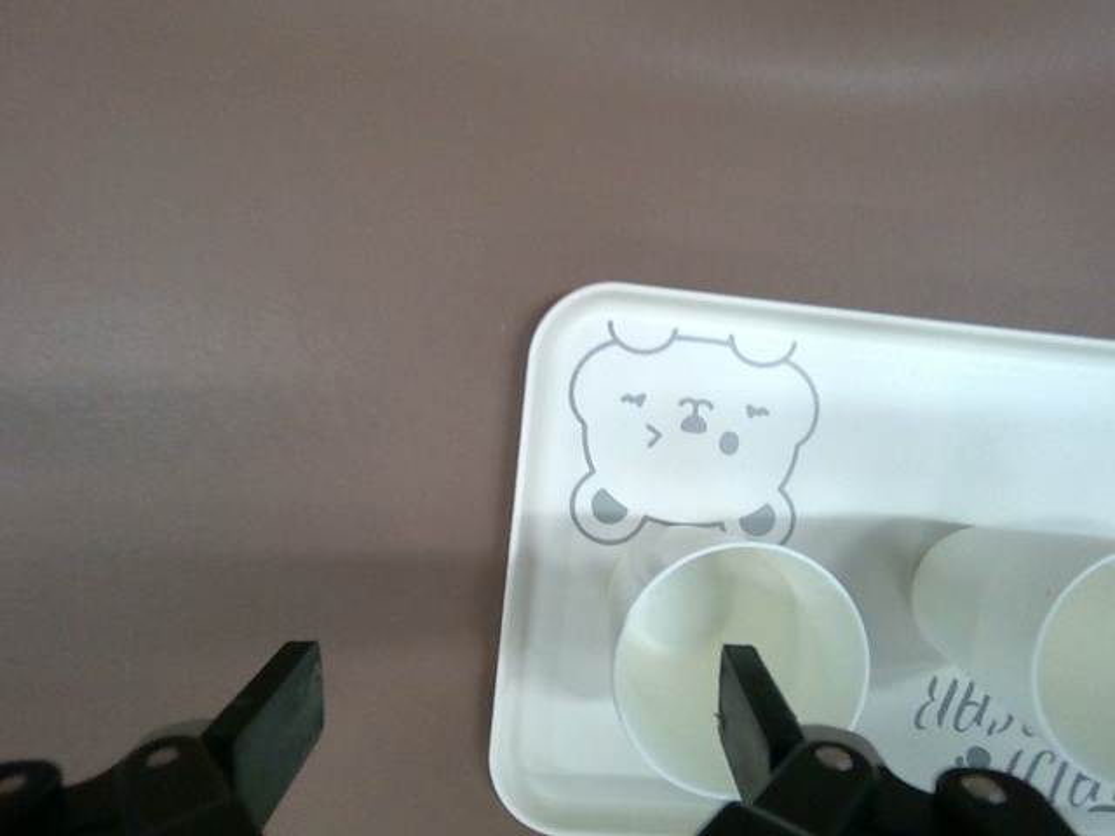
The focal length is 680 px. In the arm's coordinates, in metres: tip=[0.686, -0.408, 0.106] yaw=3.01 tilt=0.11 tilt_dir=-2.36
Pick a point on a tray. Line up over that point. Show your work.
Tray: pixel (899, 431)
Where the gripper would land: (520, 582)
Error right in the picture ≈ 0.160 m
Error up in the picture ≈ 0.056 m
Picture right, in the arm's axes = (cos(yaw), sin(yaw)) = (cos(3.01), sin(3.01)) = (-0.991, 0.131)
Picture up, in the arm's axes = (-sin(yaw), cos(yaw)) = (-0.131, -0.991)
Move = error right * picture right + error up * picture up = 0.160 * (-0.991, 0.131) + 0.056 * (-0.131, -0.991) = (-0.166, -0.035) m
Target = tip + move = (0.686, -0.408) + (-0.166, -0.035) = (0.520, -0.443) m
Length of the move = sqrt((-0.166)^2 + (-0.035)^2) = 0.170 m
Already lined up (within 0.02 m)? 0.170 >= 0.02, so no
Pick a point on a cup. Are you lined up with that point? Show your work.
Cup: pixel (694, 591)
Where the gripper would land: (520, 582)
Error right in the picture ≈ 0.071 m
Error up in the picture ≈ -0.007 m
Picture right, in the arm's axes = (cos(yaw), sin(yaw)) = (cos(3.01), sin(3.01)) = (-0.991, 0.131)
Picture up, in the arm's axes = (-sin(yaw), cos(yaw)) = (-0.131, -0.991)
Move = error right * picture right + error up * picture up = 0.071 * (-0.991, 0.131) + (-0.007) * (-0.131, -0.991) = (-0.069, 0.016) m
Target = tip + move = (0.686, -0.408) + (-0.069, 0.016) = (0.617, -0.392) m
Length of the move = sqrt((-0.069)^2 + 0.016^2) = 0.071 m
Lined up (within 0.02 m)? 0.071 >= 0.02, so no
